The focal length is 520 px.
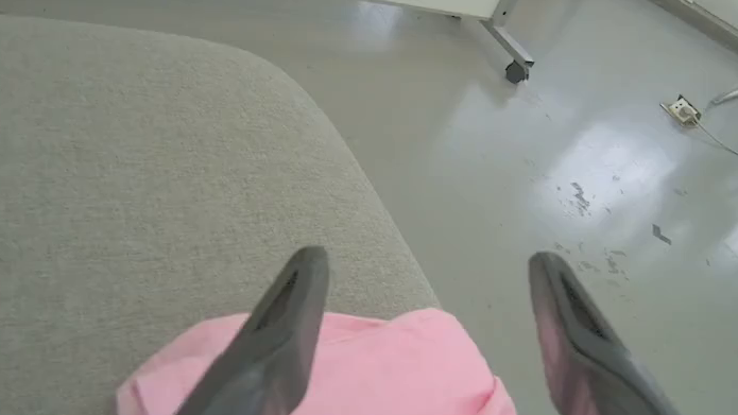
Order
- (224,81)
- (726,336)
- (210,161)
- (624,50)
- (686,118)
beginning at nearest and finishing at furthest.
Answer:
(210,161) → (224,81) → (726,336) → (686,118) → (624,50)

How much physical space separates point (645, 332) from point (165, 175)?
1036 mm

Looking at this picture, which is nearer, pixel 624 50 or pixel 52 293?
pixel 52 293

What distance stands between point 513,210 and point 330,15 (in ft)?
2.21

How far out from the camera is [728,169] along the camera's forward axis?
172.2cm

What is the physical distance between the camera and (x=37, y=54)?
1.046 feet

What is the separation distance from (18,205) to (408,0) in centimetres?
116.6

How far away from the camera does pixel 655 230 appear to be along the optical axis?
1.29 metres

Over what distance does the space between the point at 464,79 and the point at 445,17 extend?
0.31 m

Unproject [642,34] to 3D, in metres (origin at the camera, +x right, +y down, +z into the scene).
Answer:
(1.260, -0.796, 2.329)

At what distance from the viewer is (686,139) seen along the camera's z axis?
68.60 inches

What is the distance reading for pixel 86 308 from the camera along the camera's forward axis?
21.9 centimetres

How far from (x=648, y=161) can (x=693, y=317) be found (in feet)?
1.85

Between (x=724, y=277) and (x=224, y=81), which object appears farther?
(x=724, y=277)

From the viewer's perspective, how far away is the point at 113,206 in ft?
0.85

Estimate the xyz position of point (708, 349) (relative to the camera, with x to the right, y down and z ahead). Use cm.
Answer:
(72.9, 30.5, 106.4)

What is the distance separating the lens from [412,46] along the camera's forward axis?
140.1 centimetres

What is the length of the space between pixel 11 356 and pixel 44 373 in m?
0.01

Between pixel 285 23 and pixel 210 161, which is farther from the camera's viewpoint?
pixel 285 23

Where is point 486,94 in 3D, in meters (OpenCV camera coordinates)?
(0.319, -0.302, 1.396)

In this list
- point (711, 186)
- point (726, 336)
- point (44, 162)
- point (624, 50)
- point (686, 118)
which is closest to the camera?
point (44, 162)

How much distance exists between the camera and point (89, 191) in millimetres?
261

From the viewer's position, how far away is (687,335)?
107.1 cm
